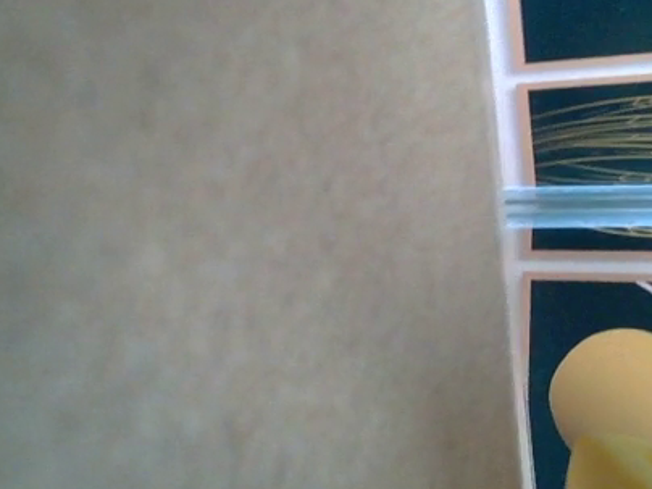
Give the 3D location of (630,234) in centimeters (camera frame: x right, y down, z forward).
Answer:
(40.1, -1.3, 85.0)

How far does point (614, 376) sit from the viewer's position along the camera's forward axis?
0.782m

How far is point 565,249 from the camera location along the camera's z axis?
2.848ft

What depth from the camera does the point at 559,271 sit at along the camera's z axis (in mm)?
857

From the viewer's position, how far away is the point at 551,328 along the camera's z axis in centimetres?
83.0

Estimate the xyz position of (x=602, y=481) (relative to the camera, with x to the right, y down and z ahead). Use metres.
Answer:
(0.037, 0.032, 0.088)

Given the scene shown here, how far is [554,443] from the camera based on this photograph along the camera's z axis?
76.9cm

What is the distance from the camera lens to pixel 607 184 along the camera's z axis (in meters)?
0.842

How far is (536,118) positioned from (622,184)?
0.601 feet

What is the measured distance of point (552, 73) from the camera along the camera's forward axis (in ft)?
2.199

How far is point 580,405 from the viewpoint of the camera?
30.69 inches

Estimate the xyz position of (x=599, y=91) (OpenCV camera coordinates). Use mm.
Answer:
(291, -164, 683)

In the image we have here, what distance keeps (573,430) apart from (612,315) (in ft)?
0.503

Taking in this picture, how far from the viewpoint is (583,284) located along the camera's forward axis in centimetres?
84.1
